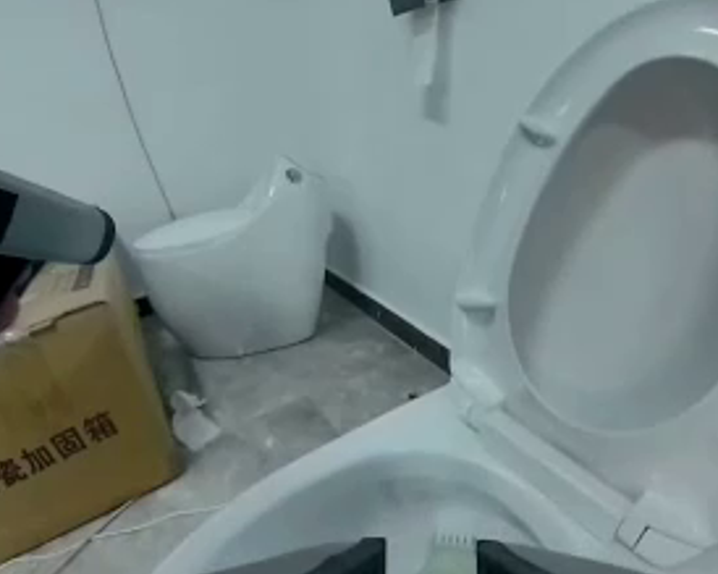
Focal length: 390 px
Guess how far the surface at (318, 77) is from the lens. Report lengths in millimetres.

1477

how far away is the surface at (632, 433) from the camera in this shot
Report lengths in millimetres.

242

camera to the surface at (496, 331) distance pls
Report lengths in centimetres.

39.0

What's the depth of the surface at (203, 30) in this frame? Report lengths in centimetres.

155.4

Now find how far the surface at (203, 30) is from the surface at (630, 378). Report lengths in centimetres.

194.1

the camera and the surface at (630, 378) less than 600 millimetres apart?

Yes.

